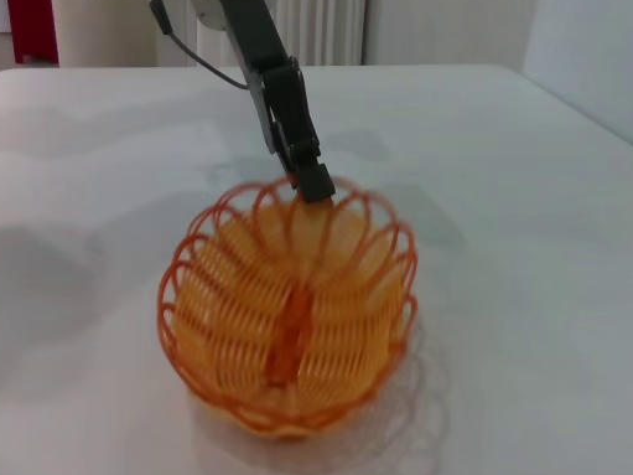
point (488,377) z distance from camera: 14.7in
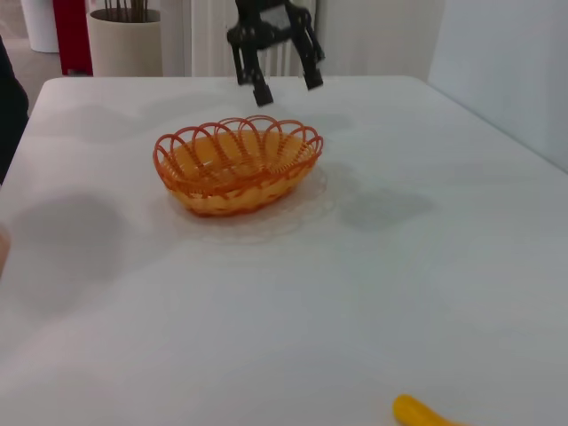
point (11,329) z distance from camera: 13.0in
